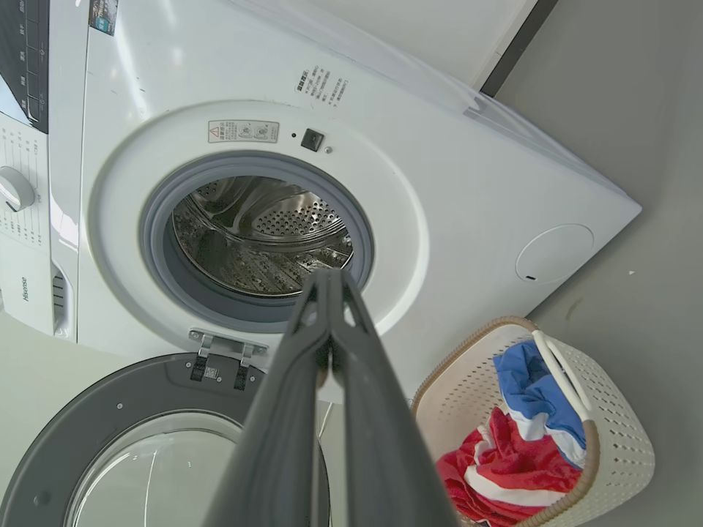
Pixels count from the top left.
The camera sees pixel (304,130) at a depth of 0.417 m.
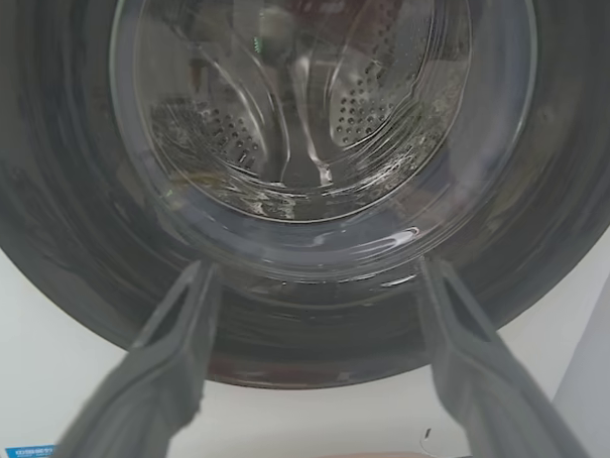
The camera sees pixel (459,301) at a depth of 0.081 m.
